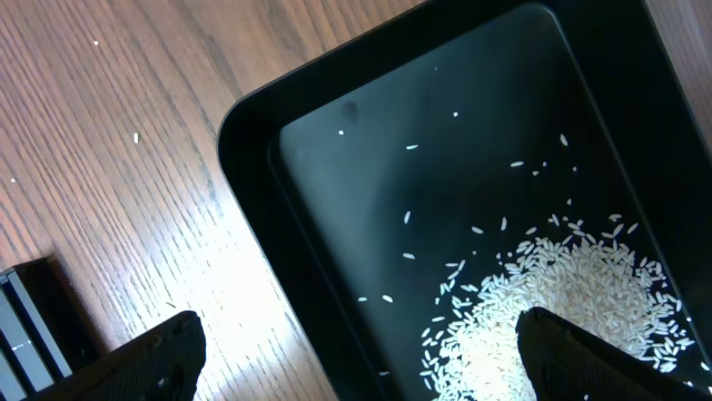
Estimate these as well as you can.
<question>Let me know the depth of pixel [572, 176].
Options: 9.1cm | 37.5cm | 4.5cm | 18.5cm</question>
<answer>18.5cm</answer>
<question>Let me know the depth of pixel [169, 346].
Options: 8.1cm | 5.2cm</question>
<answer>8.1cm</answer>
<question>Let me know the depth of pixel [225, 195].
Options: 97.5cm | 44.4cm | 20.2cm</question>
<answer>20.2cm</answer>
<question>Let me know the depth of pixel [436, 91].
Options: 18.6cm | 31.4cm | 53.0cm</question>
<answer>18.6cm</answer>
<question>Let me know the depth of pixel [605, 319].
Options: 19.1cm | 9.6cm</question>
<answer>19.1cm</answer>
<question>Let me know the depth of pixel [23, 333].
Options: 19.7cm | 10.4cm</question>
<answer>19.7cm</answer>
